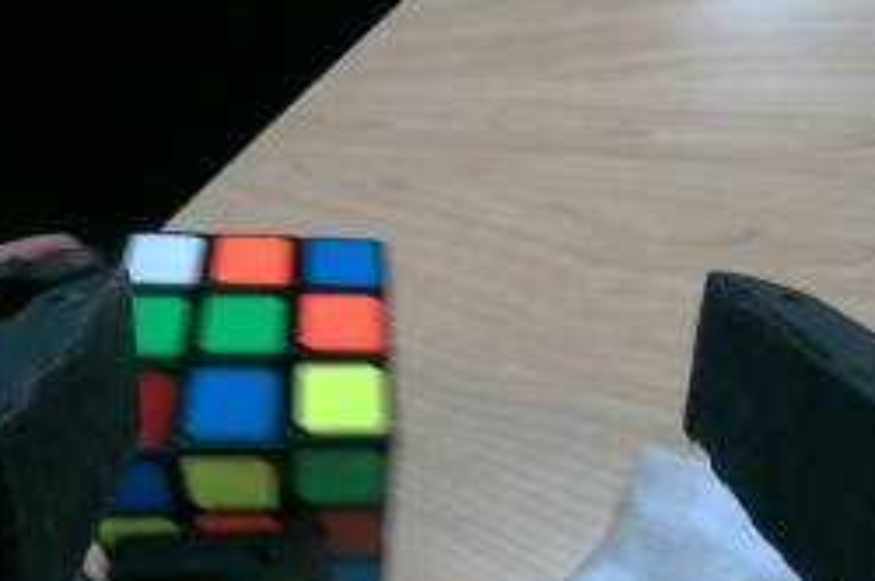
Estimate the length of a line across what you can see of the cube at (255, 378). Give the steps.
Physical size: about 6.0 cm
Opposite edges: (245, 531), (265, 237)
Apparent size = sqrt((265 - 245)^2 + (531 - 237)^2) = 295 px
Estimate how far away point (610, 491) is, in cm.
25.5
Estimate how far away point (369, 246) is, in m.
0.165
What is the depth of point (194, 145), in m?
1.228
